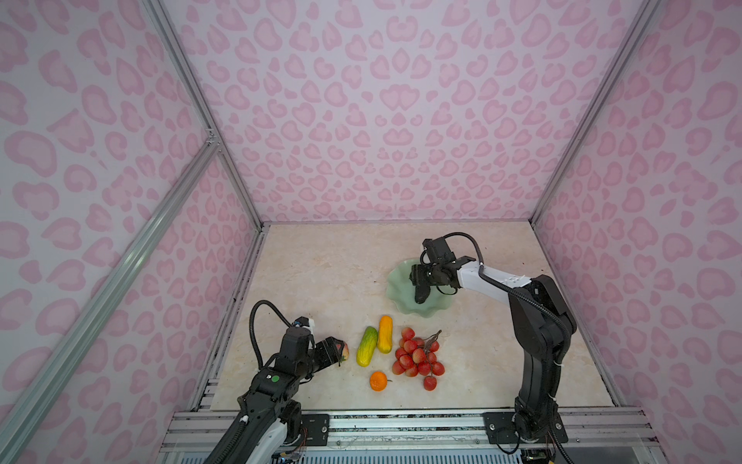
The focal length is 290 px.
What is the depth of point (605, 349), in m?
0.895
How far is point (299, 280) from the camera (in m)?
1.056
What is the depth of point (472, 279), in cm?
67.7
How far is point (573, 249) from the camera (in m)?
1.048
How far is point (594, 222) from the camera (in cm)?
95.2
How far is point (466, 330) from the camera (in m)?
0.932
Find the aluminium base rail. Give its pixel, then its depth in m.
(624, 432), 0.740 m
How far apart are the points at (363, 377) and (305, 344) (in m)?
0.255
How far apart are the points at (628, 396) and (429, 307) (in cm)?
59.8
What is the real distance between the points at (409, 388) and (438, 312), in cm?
25.9
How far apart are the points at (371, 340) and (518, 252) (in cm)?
67.7
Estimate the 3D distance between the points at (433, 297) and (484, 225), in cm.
44.7
